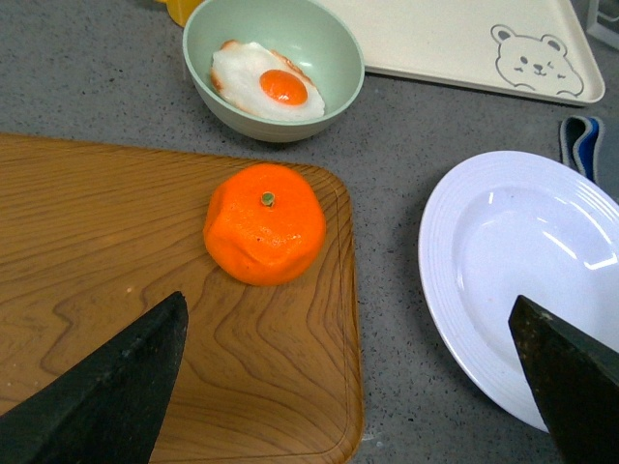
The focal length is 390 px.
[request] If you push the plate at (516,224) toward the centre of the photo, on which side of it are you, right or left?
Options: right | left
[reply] right
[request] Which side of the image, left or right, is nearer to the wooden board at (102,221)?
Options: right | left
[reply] left
